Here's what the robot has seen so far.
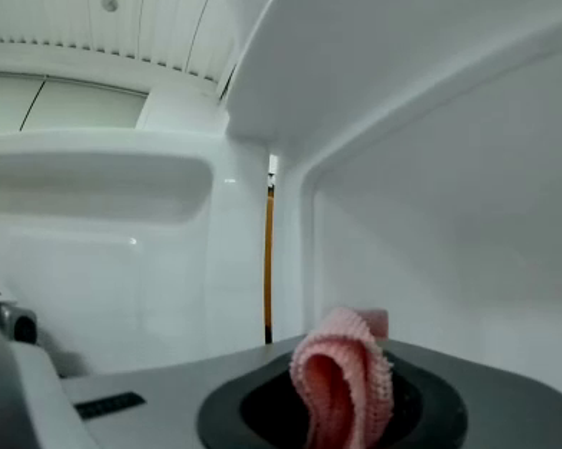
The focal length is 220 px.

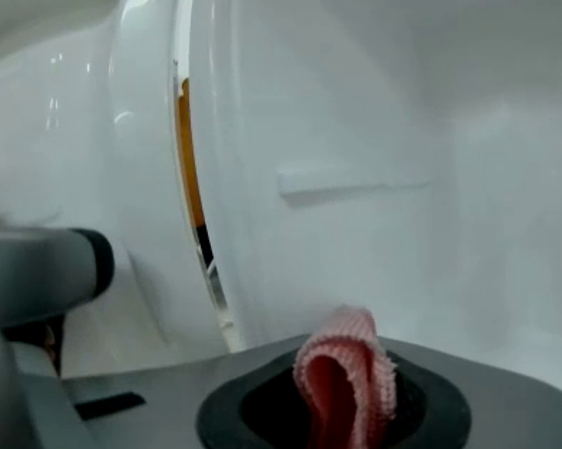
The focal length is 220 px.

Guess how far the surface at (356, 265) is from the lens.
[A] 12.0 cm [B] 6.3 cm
[A]
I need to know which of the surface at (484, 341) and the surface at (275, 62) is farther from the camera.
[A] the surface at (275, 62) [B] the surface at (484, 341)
[B]
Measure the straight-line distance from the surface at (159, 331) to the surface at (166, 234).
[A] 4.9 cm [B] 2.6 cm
[A]
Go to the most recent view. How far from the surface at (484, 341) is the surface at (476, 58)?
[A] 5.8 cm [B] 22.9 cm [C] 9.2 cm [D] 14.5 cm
[B]
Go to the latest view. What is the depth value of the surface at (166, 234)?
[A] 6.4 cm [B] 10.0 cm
[B]
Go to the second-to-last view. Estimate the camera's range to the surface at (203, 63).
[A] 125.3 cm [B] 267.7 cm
[B]
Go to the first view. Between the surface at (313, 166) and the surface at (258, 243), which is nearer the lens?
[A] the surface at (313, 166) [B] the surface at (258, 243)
[A]
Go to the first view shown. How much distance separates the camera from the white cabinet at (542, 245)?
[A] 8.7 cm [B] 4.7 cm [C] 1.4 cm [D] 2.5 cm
[A]
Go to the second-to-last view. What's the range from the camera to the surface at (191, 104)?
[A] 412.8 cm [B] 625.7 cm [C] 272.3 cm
[C]
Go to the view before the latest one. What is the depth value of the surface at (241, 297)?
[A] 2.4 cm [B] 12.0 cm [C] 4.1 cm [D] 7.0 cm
[B]
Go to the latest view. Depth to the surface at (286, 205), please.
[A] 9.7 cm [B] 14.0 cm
[A]
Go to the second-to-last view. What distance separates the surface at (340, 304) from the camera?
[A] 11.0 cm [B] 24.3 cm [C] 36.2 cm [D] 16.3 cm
[A]
